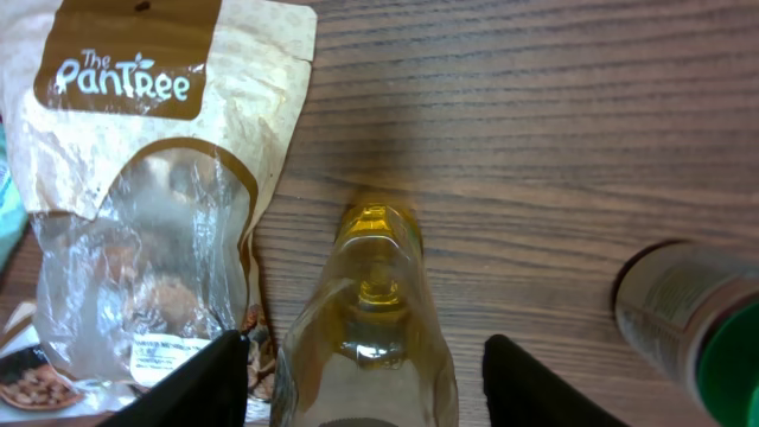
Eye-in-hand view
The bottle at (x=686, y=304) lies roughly 14.8 cm from the fingertips.
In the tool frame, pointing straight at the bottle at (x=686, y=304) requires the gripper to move down.
